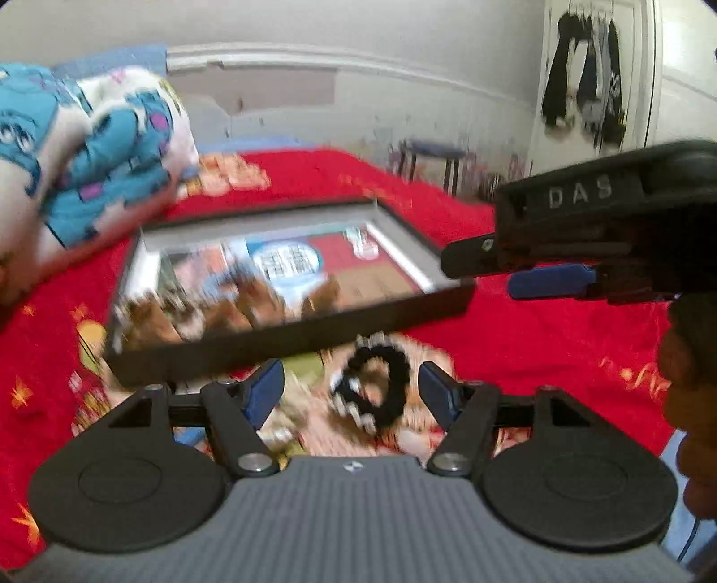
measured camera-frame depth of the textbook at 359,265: 36.5 centimetres.
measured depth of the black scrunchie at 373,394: 22.3 centimetres.
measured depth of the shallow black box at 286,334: 23.6 centimetres.
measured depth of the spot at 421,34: 138.4 centimetres.
